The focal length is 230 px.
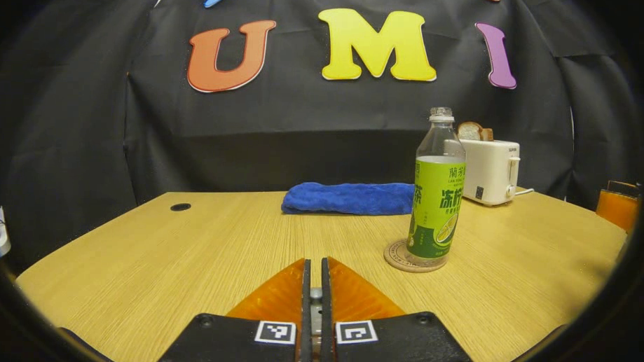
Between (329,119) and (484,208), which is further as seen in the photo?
(329,119)

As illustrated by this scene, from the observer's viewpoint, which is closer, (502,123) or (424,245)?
(424,245)

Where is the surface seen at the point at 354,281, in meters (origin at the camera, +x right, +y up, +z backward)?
(0.020, -0.066, -0.118)

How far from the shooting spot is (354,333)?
2.56 inches

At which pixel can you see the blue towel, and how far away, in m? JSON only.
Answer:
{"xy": [349, 198], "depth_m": 0.443}

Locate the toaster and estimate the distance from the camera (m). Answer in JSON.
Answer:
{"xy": [491, 171], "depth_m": 0.376}

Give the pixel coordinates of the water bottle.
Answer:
[436, 195]

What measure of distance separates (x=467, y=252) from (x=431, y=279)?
9.1 centimetres

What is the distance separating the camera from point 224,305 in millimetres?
173

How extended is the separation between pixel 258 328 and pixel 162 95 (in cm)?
78.3

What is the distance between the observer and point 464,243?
0.279 m

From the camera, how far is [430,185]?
21.5cm

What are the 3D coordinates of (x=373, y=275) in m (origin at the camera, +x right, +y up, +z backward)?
(0.060, -0.125, -0.235)

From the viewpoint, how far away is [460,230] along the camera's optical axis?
0.322 metres

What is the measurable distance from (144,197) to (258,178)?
1.458 feet

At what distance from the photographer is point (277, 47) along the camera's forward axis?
1.784ft

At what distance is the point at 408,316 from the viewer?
0.071m

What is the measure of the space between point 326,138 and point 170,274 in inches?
19.02

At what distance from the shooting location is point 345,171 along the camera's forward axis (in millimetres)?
594

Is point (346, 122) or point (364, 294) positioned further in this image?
point (346, 122)
